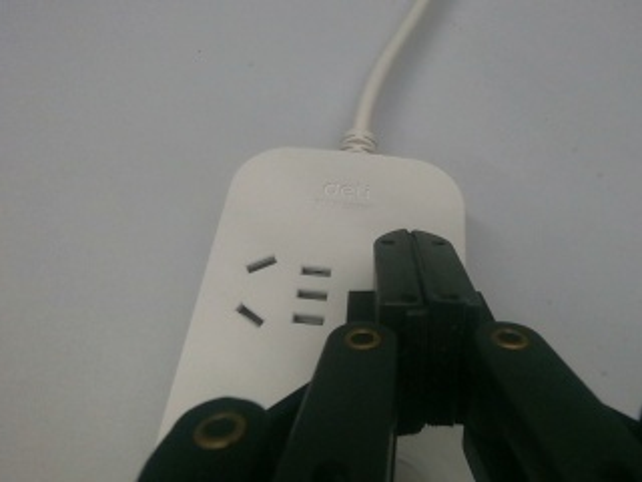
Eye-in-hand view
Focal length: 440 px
Locate a white power strip with one point. -> [277, 302]
Please tell me whether the spot at pixel [21, 49] or the spot at pixel [442, 414] is farther from the camera. -> I think the spot at pixel [21, 49].
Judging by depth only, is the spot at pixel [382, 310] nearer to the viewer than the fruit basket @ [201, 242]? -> The camera can't see the fruit basket from here.
